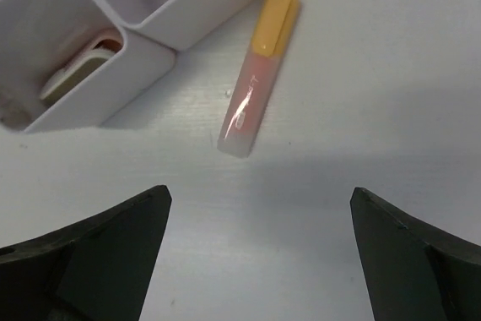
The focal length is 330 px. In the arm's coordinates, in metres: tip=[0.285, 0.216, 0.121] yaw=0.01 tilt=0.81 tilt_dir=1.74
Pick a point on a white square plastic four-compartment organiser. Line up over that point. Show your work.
White square plastic four-compartment organiser: at (150, 2)
Spot straight below the gripper: (286, 169)
Gap right in the image: about -0.094 m
Gap up in the image: about 0.118 m
Image right, in the arm's axes = (cos(yaw), sin(yaw)) = (cos(0.01), sin(0.01)) = (1.000, 0.010)
Image up, in the arm's axes = (-sin(yaw), cos(yaw)) = (-0.010, 1.000)
Move = gap right * image right + gap up * image up = -0.094 * (1.000, 0.010) + 0.118 * (-0.010, 1.000) = (-0.095, 0.117) m
New position = tip + move = (0.285, 0.216) + (-0.095, 0.117) = (0.190, 0.333) m
Length of the move = sqrt((-0.095)^2 + 0.117^2) = 0.151 m
Already lined up (within 0.02 m)? 0.151 >= 0.02, so no
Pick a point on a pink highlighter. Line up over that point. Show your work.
Pink highlighter: at (279, 12)
Spot straight below the gripper: (286, 169)
Gap right in the image: about -0.002 m
Gap up in the image: about 0.106 m
Image right, in the arm's axes = (cos(yaw), sin(yaw)) = (cos(0.01), sin(0.01)) = (1.000, 0.010)
Image up, in the arm's axes = (-sin(yaw), cos(yaw)) = (-0.010, 1.000)
Move = gap right * image right + gap up * image up = -0.002 * (1.000, 0.010) + 0.106 * (-0.010, 1.000) = (-0.003, 0.106) m
New position = tip + move = (0.285, 0.216) + (-0.003, 0.106) = (0.282, 0.322) m
Length of the move = sqrt((-0.003)^2 + 0.106^2) = 0.106 m
Already lined up (within 0.02 m)? 0.106 >= 0.02, so no
